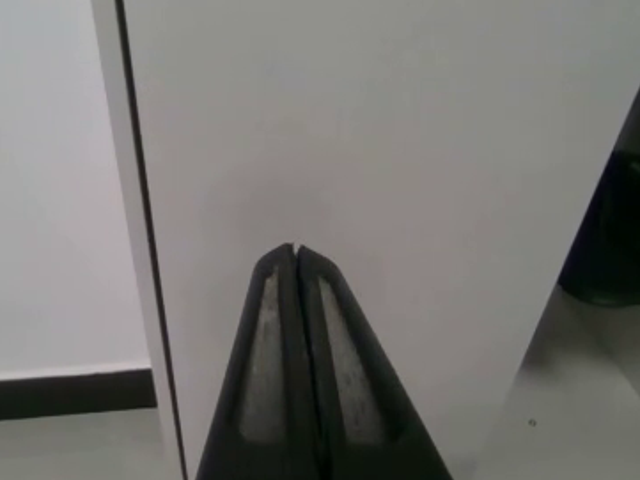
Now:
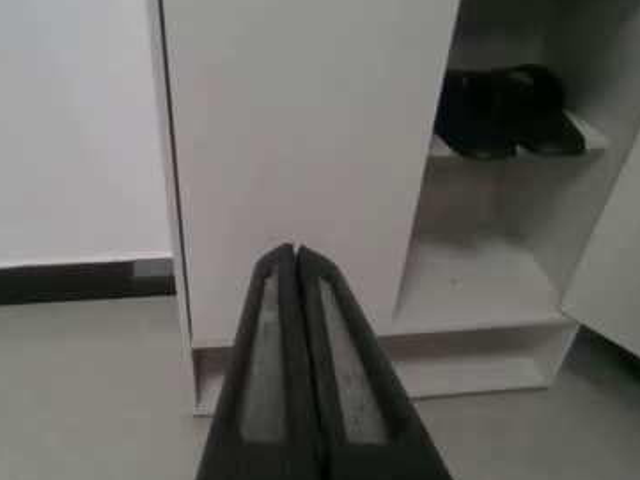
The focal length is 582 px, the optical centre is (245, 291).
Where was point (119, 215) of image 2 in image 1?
[96, 321]
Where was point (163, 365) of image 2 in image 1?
out of view
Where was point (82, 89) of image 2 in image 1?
[38, 177]
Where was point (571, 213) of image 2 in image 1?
out of view
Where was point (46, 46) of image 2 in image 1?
out of view
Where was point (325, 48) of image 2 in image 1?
[394, 189]
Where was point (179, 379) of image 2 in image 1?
out of view
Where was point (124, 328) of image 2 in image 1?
[106, 457]
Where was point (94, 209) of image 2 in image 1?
[64, 316]
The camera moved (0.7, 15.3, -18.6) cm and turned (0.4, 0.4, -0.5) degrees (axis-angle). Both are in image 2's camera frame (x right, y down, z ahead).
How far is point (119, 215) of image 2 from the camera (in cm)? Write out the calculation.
Same point in image 1: (96, 321)
Lens distortion: small
Without the rotation = (96, 321) rotated by (-0.4, -0.4, 0.5) degrees = (91, 324)
Disparity in y = 324 - 215 = 109 px
Pixels from centre = 324 - 291 = 33 px
Depth = (focal length * move down - pixels from centre * move ahead) / disparity = (582 * 15.3 - 33 * (-18.6)) / 109 = (8904.6 - (-613.8)) / 109 = 9518.4 / 109 = 87.3 cm
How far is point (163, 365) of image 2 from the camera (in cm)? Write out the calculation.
Same point in image 1: out of view, so can't triangulate
Depth by eye: about 85.4 cm
